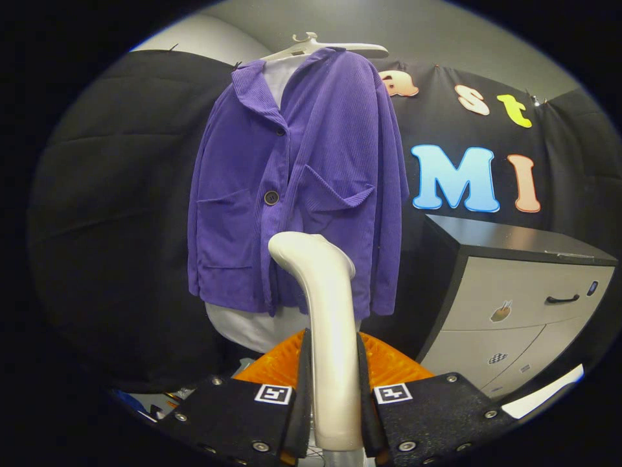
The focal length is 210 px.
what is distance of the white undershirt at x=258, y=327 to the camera I'd say 34.8 centimeters.
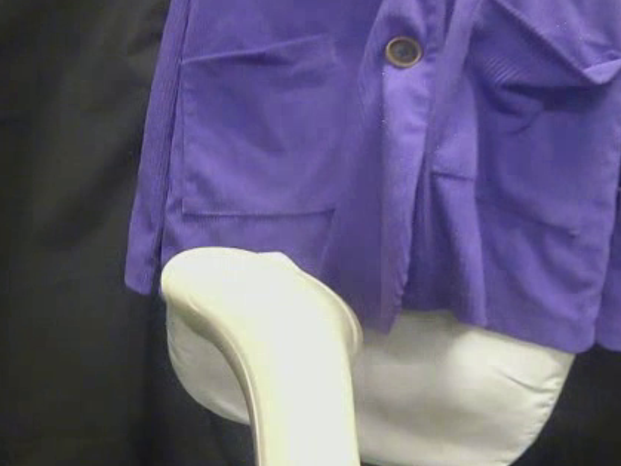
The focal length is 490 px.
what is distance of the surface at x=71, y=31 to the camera I'd say 74.6 centimeters.
